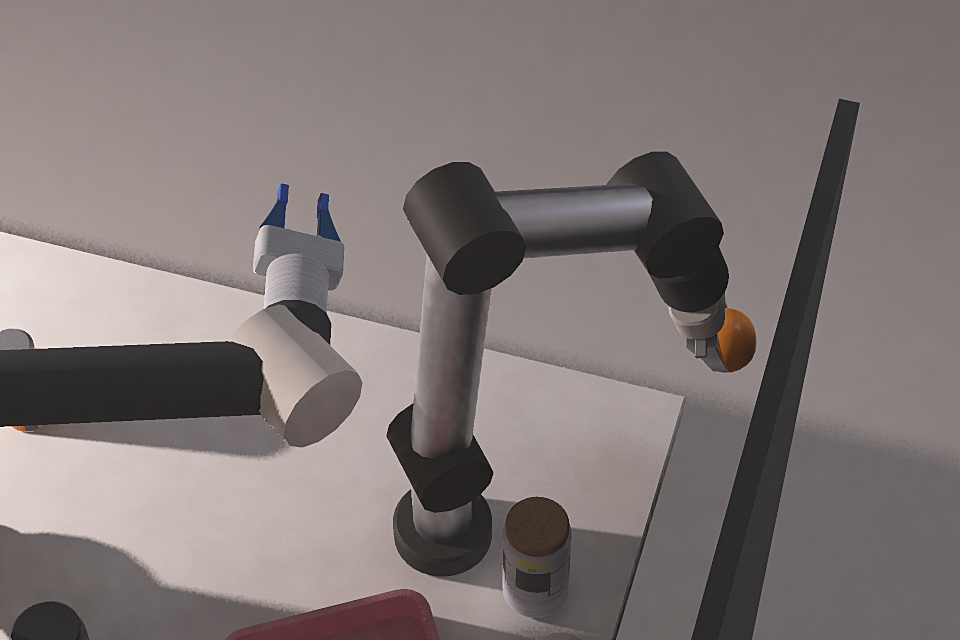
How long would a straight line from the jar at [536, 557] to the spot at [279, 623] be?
0.28 m.
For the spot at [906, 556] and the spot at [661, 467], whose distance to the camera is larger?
The spot at [906, 556].
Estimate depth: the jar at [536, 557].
2.12 m.
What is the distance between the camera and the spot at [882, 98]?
3.87 m.
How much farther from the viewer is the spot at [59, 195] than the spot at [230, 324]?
1.29 m.
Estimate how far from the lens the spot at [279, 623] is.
2.17 m.
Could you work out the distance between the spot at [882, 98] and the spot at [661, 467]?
1.73 m.
